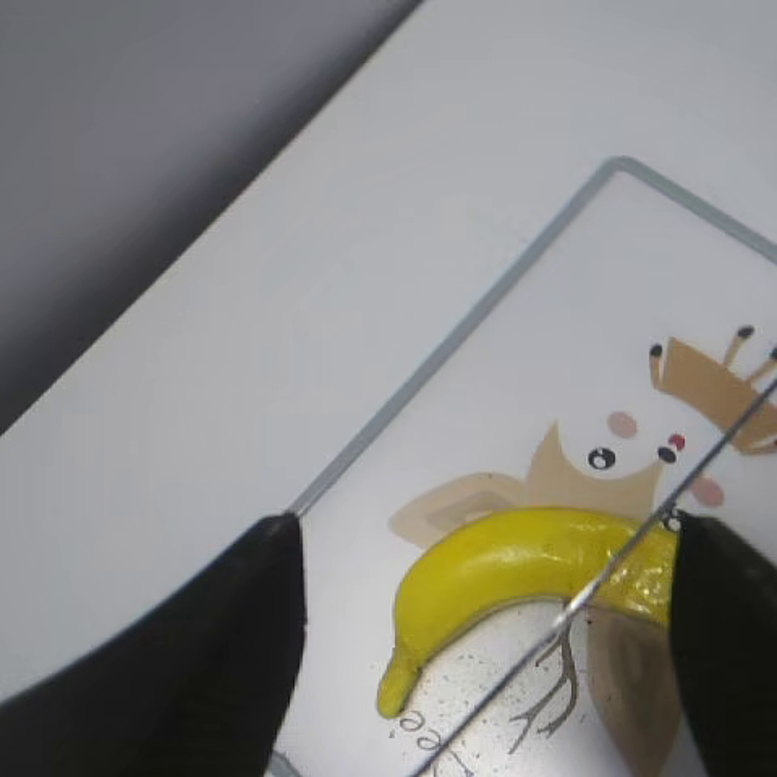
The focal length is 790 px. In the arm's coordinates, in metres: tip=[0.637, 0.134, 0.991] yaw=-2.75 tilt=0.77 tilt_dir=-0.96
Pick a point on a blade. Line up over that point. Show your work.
Blade: pixel (583, 598)
Going straight down, the gripper lands at: (588, 642)
Gap right in the image ~ 0.000 m
Gap up in the image ~ 0.014 m
Image right, in the arm's axes = (cos(yaw), sin(yaw)) = (cos(-2.75), sin(-2.75)) = (-0.924, -0.382)
Image up, in the arm's axes = (-sin(yaw), cos(yaw)) = (0.382, -0.924)
Move = gap right * image right + gap up * image up = 0.000 * (-0.924, -0.382) + 0.014 * (0.382, -0.924) = (0.005, -0.013) m
Target = tip + move = (0.637, 0.134) + (0.005, -0.013) = (0.642, 0.121) m
Distance to move = sqrt(0.005**2 + (-0.013)**2) = 0.014 m
Lined up before the move (within 0.02 m)? 0.014 < 0.02, so yes
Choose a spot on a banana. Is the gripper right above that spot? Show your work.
Banana: pixel (510, 557)
Going straight down, the gripper lands at: (588, 642)
Gap right in the image ~ -0.026 m
Gap up in the image ~ 0.028 m
Image right, in the arm's axes = (cos(yaw), sin(yaw)) = (cos(-2.75), sin(-2.75)) = (-0.924, -0.382)
Image up, in the arm's axes = (-sin(yaw), cos(yaw)) = (0.382, -0.924)
Move = gap right * image right + gap up * image up = -0.026 * (-0.924, -0.382) + 0.028 * (0.382, -0.924) = (0.035, -0.016) m
Target = tip + move = (0.637, 0.134) + (0.035, -0.016) = (0.672, 0.118) m
Distance to move = sqrt(0.035**2 + (-0.016)**2) = 0.038 m
Lined up (within 0.02 m)? 0.038 >= 0.02, so no
